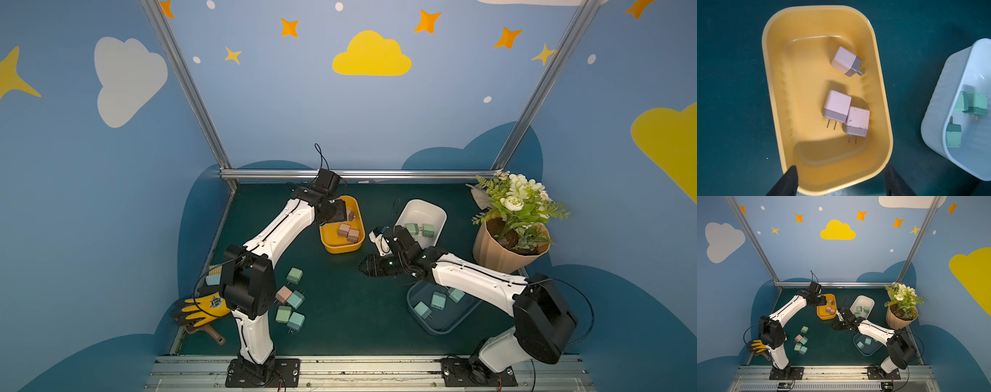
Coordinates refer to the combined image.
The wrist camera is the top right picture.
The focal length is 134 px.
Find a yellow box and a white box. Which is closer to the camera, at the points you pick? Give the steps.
Yellow box: pixel (776, 64), depth ≈ 19.9 cm
White box: pixel (938, 106), depth ≈ 26.4 cm
Depths: 19.9 < 26.4
Answer: yellow box
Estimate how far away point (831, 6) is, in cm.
19.9
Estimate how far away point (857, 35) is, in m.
0.242
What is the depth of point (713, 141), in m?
0.210
